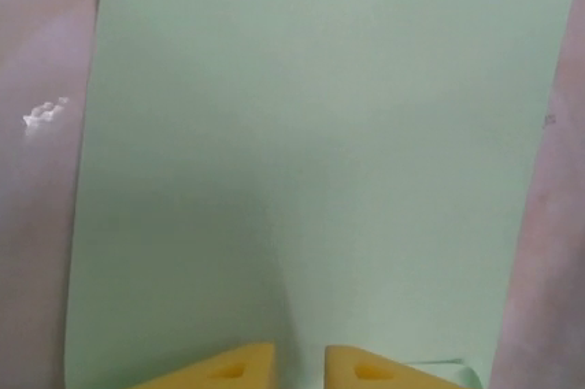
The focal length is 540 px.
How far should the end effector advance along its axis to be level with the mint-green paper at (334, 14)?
That'd be 3.5 cm.
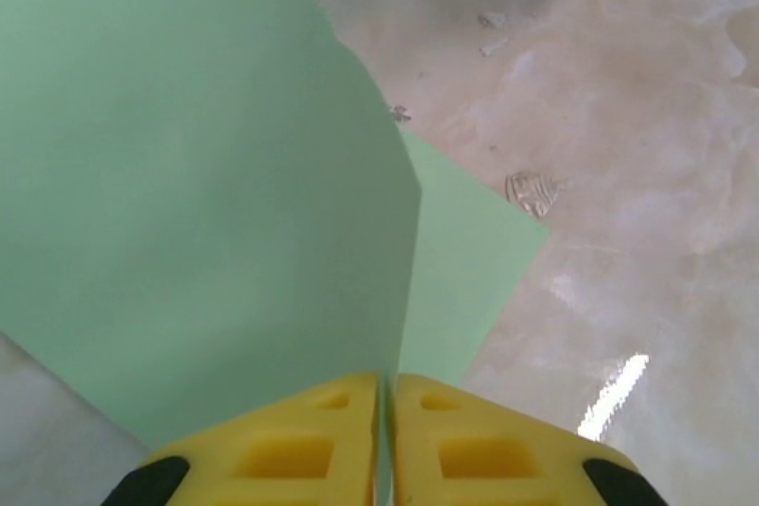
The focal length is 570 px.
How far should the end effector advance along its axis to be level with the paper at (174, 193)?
That'd be 5.2 cm.
